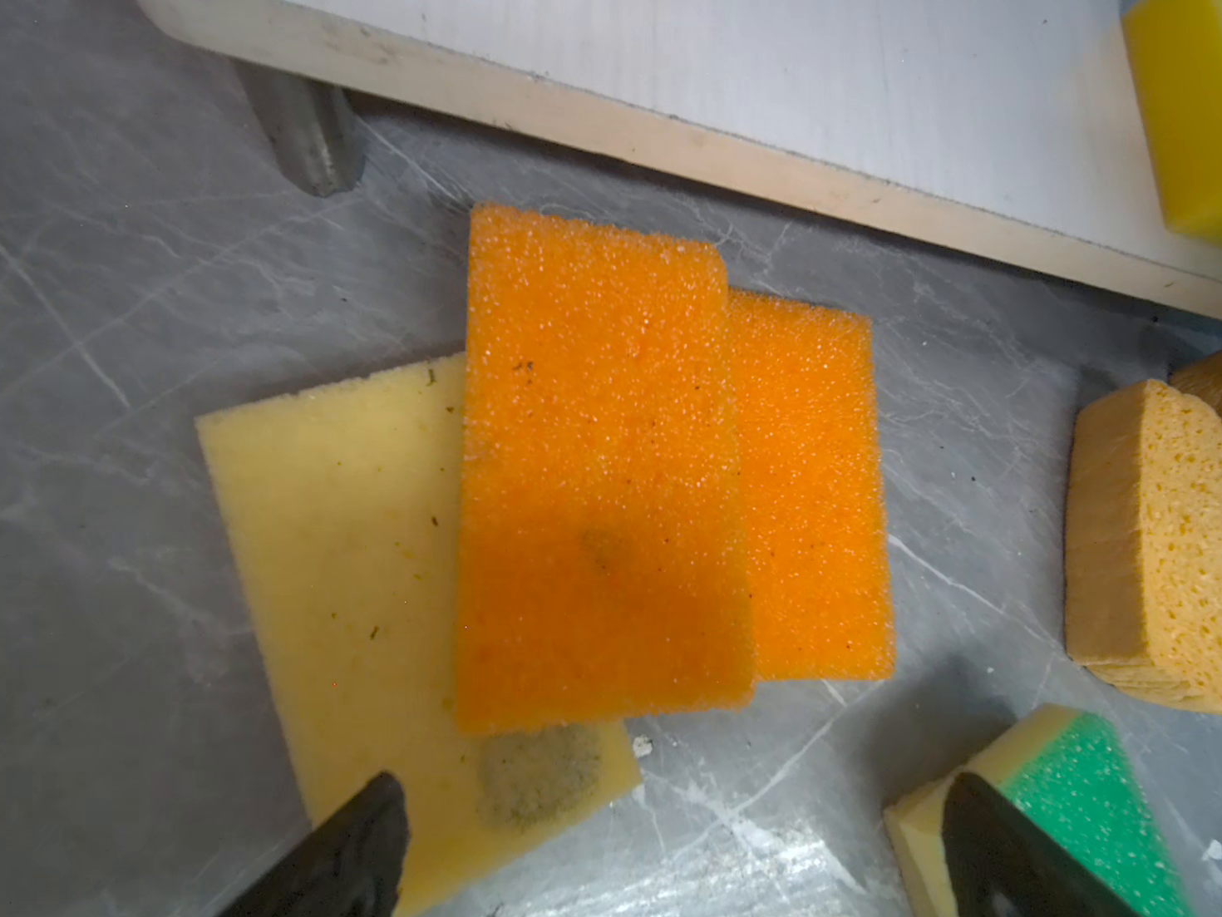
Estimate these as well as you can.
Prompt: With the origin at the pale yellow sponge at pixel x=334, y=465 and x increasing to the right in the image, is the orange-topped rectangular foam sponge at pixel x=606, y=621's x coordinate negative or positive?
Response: positive

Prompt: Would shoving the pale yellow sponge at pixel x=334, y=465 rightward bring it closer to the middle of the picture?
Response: yes

